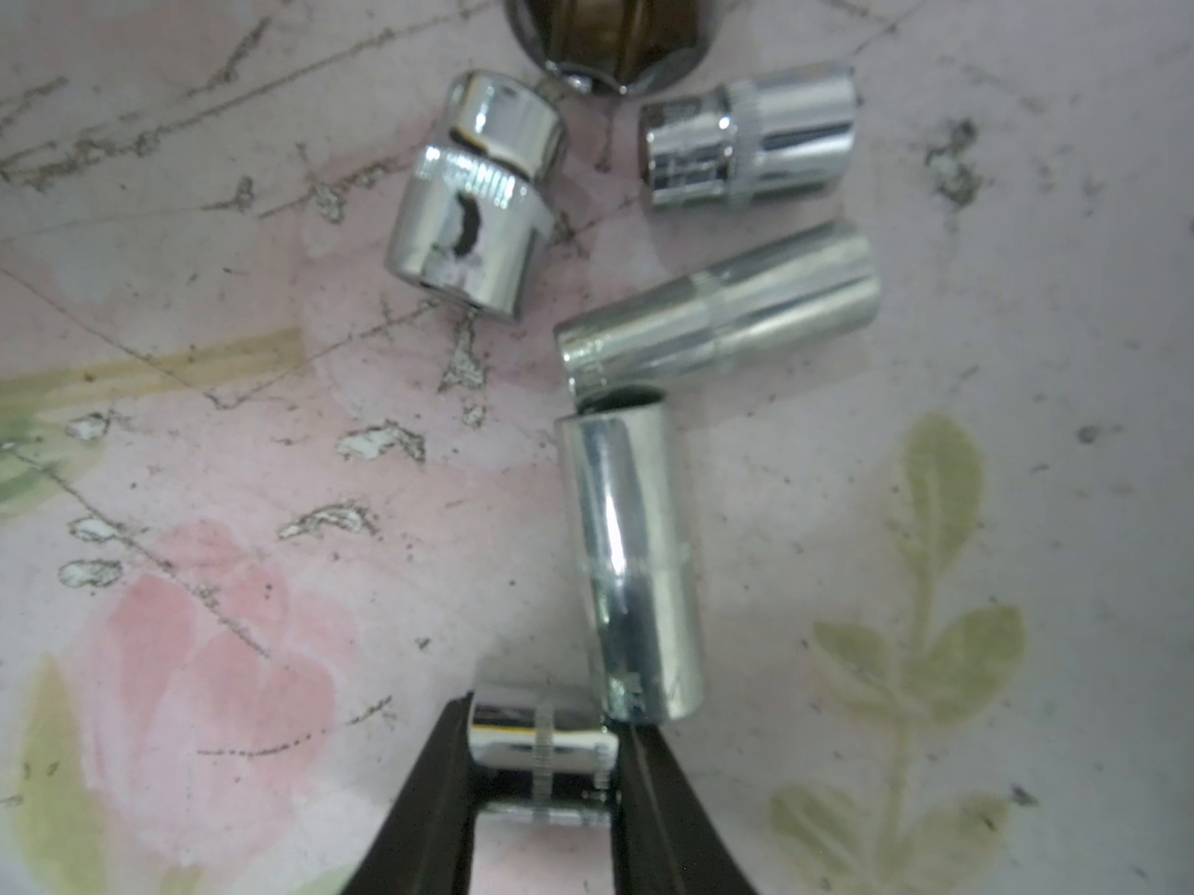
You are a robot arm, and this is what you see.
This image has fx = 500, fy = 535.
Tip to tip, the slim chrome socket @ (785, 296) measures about 4.7 cm.
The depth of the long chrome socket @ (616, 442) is 7.7 cm.
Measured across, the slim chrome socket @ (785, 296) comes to 1.5 cm.
